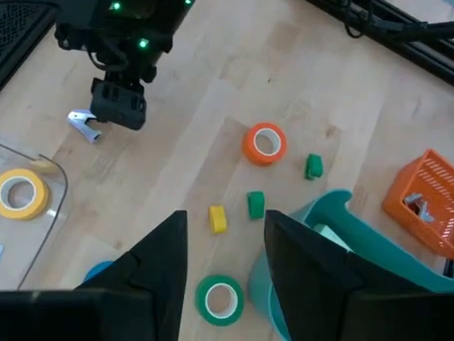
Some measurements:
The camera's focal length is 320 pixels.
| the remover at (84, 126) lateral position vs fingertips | 16 centimeters left. |
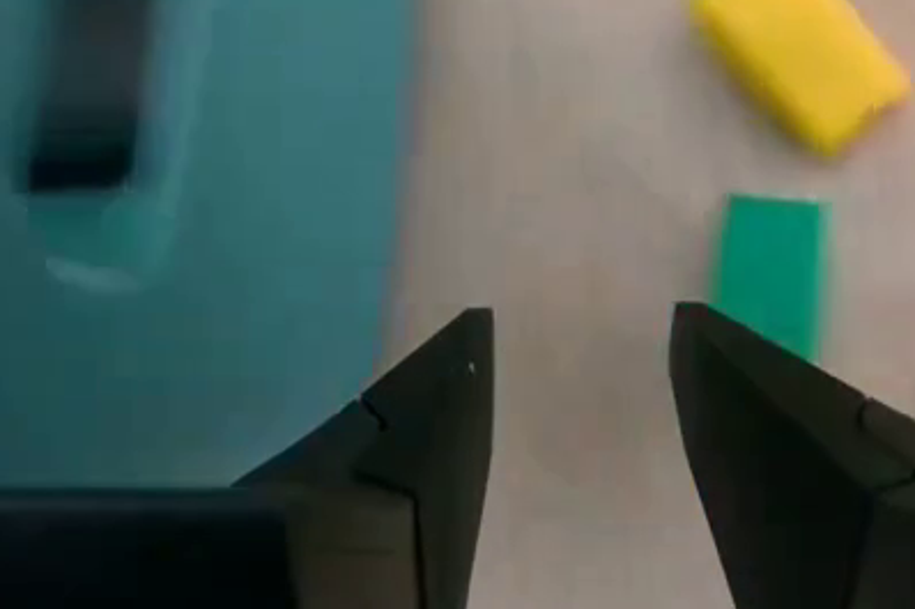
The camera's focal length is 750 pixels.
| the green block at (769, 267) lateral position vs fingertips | 3 centimeters right. |
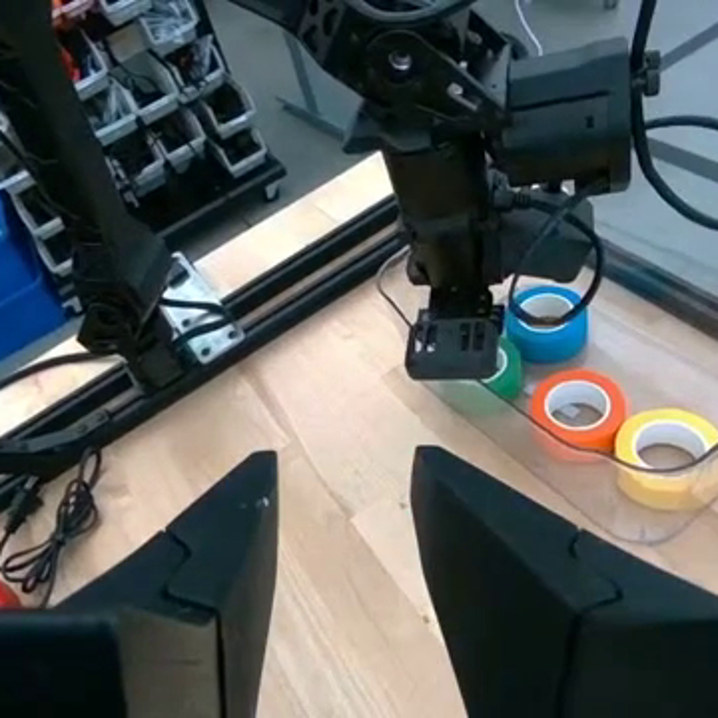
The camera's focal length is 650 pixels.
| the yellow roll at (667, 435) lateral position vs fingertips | 24 centimeters right. |
